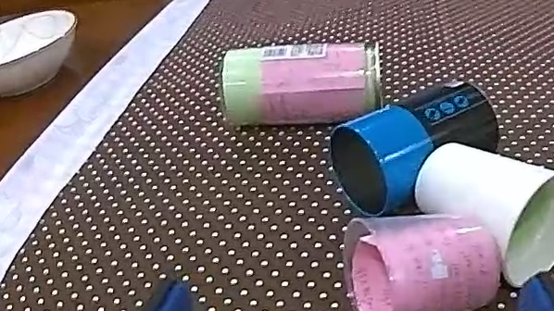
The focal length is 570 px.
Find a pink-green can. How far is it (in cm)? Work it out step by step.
Pixel: (272, 85)
Opposite edges: (221, 84), (380, 82)
Size in the image = √((380 - 221)² + (84 - 82)²) = 159 px
Physical size ≈ 12.9 cm
Depth = focal length × physical size / size in the image = 570 × 12.9 / 159 = 46.2 cm
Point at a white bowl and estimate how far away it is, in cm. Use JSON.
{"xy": [0, 68], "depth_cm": 54.9}
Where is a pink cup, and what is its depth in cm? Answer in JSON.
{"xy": [417, 273], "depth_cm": 27.1}
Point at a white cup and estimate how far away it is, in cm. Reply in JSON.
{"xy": [452, 181], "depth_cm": 33.9}
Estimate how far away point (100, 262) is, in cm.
35.8
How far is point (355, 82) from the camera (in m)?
0.451
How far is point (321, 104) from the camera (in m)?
0.457
